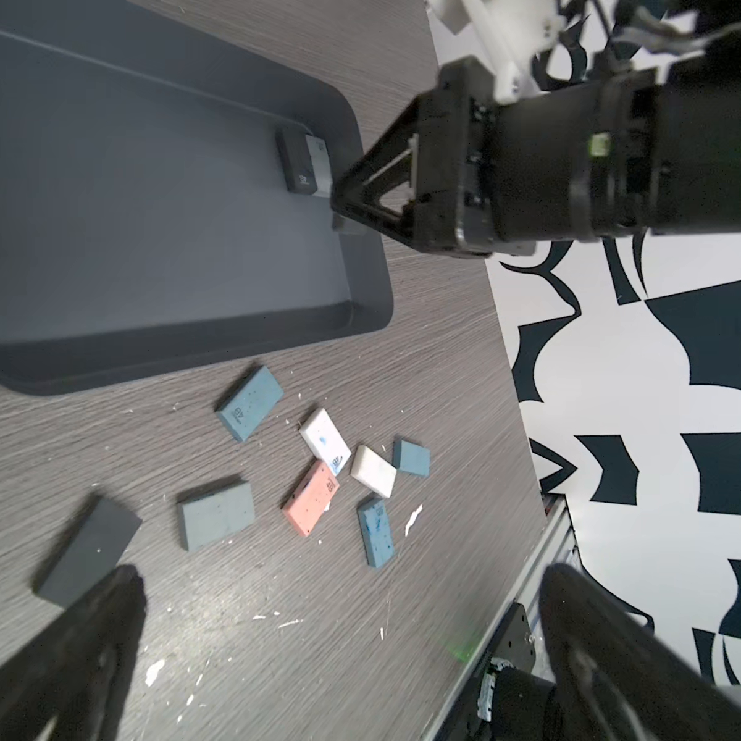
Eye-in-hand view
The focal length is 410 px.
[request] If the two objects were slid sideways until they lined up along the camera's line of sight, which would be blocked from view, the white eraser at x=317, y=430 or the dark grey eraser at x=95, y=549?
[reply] The white eraser.
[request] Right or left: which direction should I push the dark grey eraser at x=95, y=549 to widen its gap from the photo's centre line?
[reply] Left.
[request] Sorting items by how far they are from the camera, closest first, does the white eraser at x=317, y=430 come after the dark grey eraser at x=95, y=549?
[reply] Yes.
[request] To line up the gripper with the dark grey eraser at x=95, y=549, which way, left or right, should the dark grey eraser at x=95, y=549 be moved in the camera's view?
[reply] Right.
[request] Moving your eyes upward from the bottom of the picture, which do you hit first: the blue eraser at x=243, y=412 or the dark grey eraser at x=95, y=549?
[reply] The dark grey eraser.
